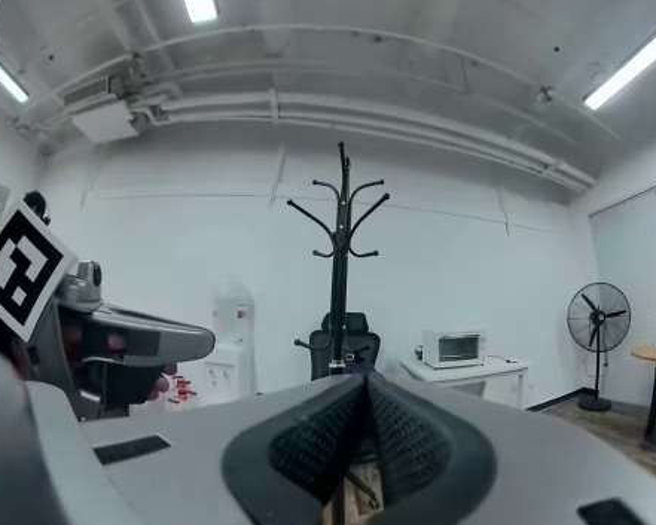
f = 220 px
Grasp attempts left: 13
Where along the depth axis is the spot at pixel 533,403, counting from the camera? Use cm. Tell me briefly. Answer: Estimated at 158 cm.
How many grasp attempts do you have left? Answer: 13 grasp attempts
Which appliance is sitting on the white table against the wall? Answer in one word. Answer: Microwave
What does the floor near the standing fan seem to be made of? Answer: The floor seems to be made of wood or wood-look planks.
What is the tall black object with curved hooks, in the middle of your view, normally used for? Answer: It is normally used for hanging up coats, hats and similar items.
